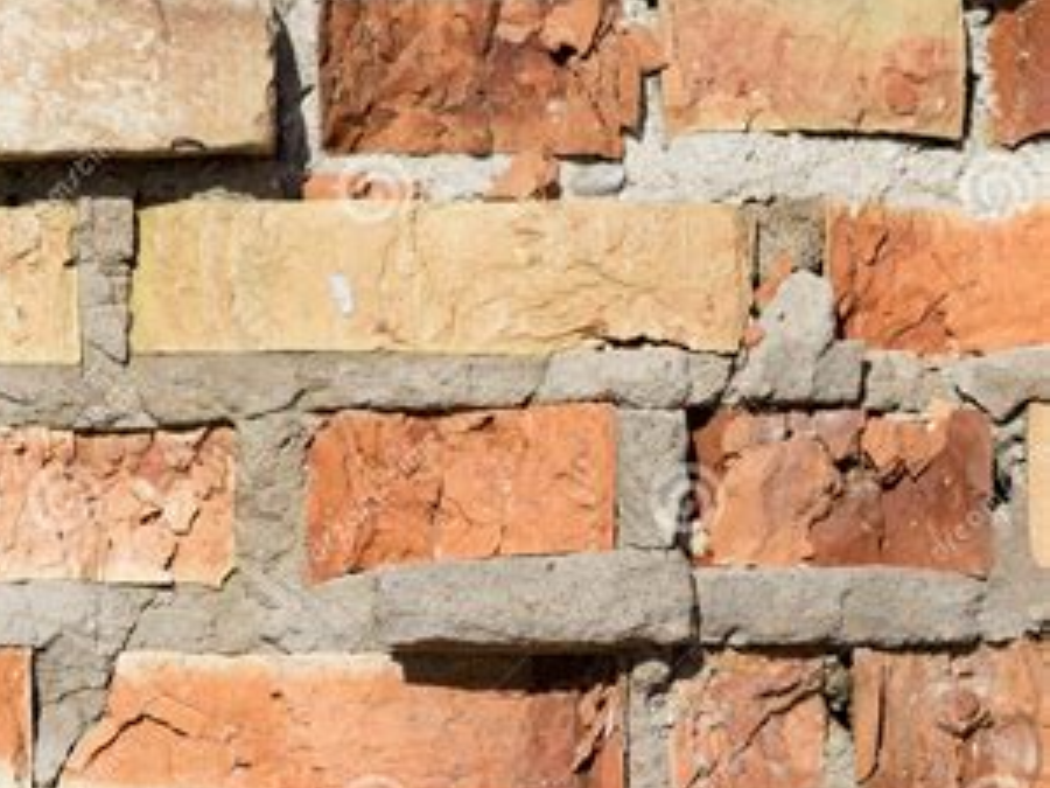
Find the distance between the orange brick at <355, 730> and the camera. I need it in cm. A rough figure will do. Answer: Looks like 122 centimeters.
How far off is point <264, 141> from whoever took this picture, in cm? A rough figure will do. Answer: About 118 centimeters from the camera.
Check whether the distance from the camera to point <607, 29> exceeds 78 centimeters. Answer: yes
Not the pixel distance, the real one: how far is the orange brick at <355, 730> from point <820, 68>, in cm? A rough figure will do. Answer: About 31 centimeters, straight-line.
